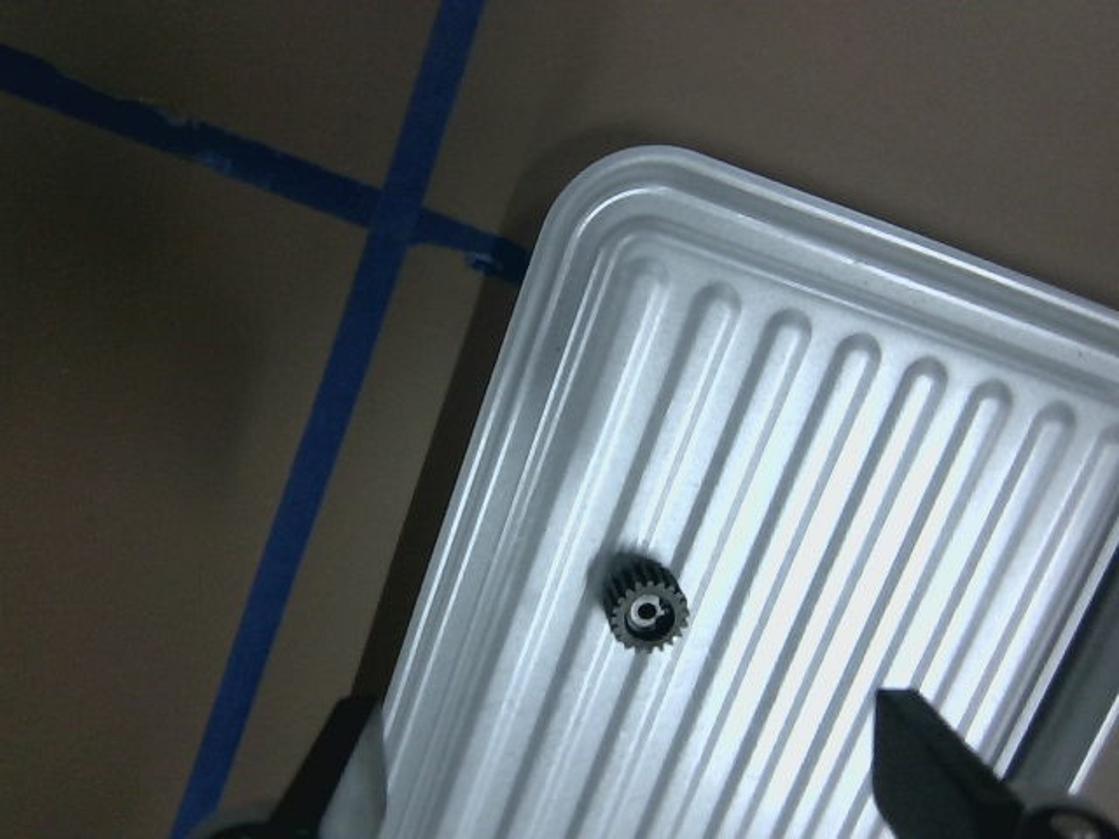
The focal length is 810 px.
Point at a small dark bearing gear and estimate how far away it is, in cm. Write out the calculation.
Location: (647, 603)
Edge pixels: (647, 560), (647, 651)
Apparent size = 651 - 560 = 91 px
Physical size ≈ 2.4 cm
Distance = focal length × physical size / apparent size = 810 × 2.4 / 91 = 21.4 cm
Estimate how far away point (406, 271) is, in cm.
19.9
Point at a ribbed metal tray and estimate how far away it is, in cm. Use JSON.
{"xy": [759, 388], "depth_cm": 21.1}
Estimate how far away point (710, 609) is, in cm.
22.4
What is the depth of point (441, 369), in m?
0.205
